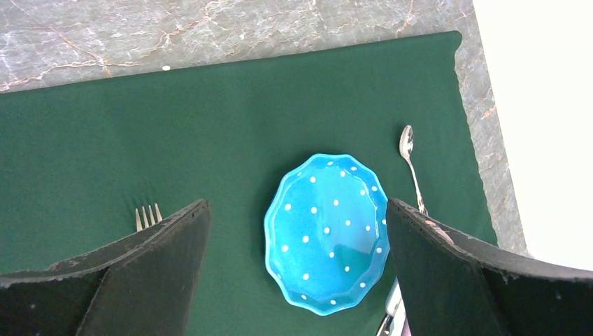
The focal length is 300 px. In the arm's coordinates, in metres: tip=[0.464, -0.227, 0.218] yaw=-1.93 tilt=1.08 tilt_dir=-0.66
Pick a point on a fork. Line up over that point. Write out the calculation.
Fork: pixel (157, 211)
Spot straight below the gripper: (208, 206)
Gap right in the image ~ -0.050 m
Gap up in the image ~ -0.005 m
Image right, in the arm's axes = (cos(yaw), sin(yaw)) = (cos(-1.93), sin(-1.93)) = (-0.352, -0.936)
Image up, in the arm's axes = (-sin(yaw), cos(yaw)) = (0.936, -0.352)
Move = gap right * image right + gap up * image up = -0.050 * (-0.352, -0.936) + (-0.005) * (0.936, -0.352) = (0.013, 0.049) m
New position = tip + move = (0.464, -0.227) + (0.013, 0.049) = (0.477, -0.178) m
Length of the move = sqrt(0.013**2 + 0.049**2) = 0.051 m
Lined up already (within 0.02 m)? 0.051 >= 0.02, so no
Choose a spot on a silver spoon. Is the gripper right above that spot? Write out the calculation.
Silver spoon: pixel (406, 140)
Spot straight below the gripper: (208, 206)
Gap right in the image ~ 0.301 m
Gap up in the image ~ 0.102 m
Image right, in the arm's axes = (cos(yaw), sin(yaw)) = (cos(-1.93), sin(-1.93)) = (-0.352, -0.936)
Image up, in the arm's axes = (-sin(yaw), cos(yaw)) = (0.936, -0.352)
Move = gap right * image right + gap up * image up = 0.301 * (-0.352, -0.936) + 0.102 * (0.936, -0.352) = (-0.010, -0.318) m
New position = tip + move = (0.464, -0.227) + (-0.010, -0.318) = (0.454, -0.545) m
Length of the move = sqrt((-0.010)**2 + (-0.318)**2) = 0.318 m
Lined up (within 0.02 m)? 0.318 >= 0.02, so no
